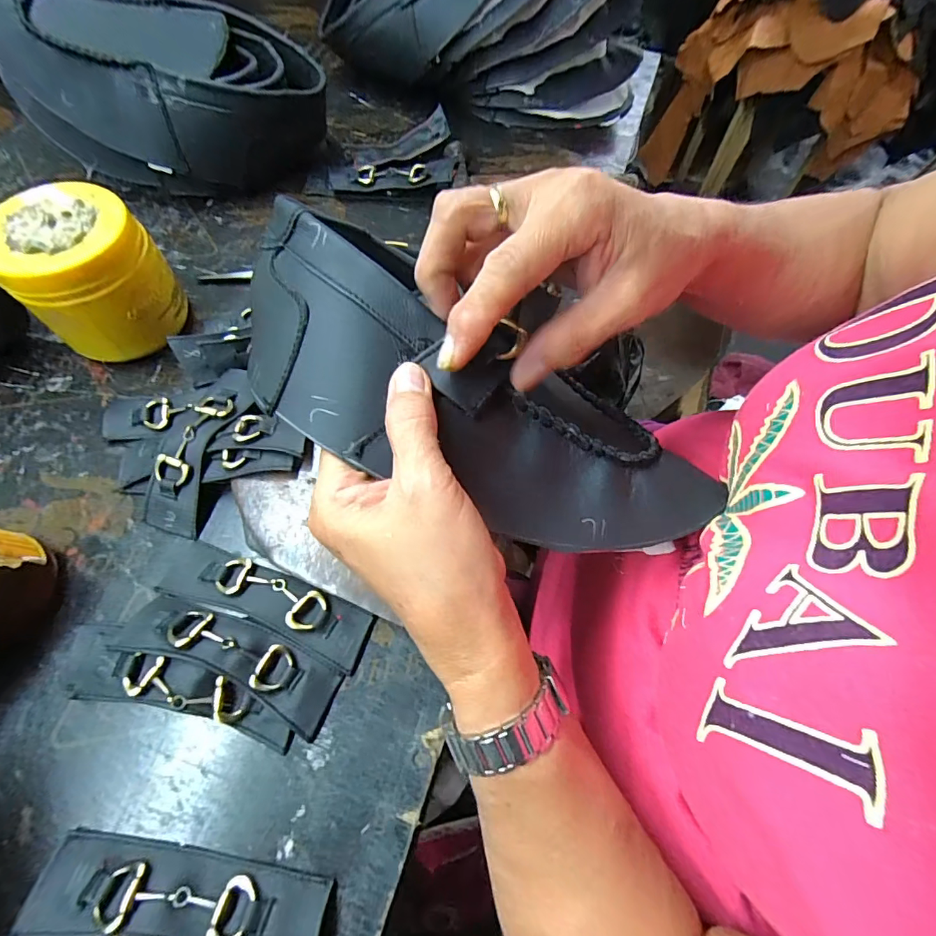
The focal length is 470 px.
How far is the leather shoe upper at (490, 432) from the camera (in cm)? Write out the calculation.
Endpoints: (259, 252), (706, 525)
Physical span ~ 25.6 cm
Apparent span = sqrt((706 - 259)**2 + (525 - 252)**2) = 524 px
Distance = focal length * physical span / apparent span = 470 * 25.6 / 524 = 23.0 cm
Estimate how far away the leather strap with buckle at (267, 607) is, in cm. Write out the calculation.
Endpoints: (172, 558), (365, 644)
Physical span ~ 13.3 cm
Apparent span = sqrt((365 - 172)**2 + (644 - 558)**2) = 211 px
Distance = focal length * physical span / apparent span = 470 * 13.3 / 211 = 29.6 cm
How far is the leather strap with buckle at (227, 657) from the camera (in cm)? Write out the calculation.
Endpoints: (117, 636), (334, 697)
Physical span ~ 13.2 cm
Apparent span = sqrt((334 - 117)**2 + (697 - 636)**2) = 225 px
Distance = focal length * physical span / apparent span = 470 * 13.2 / 225 = 27.6 cm
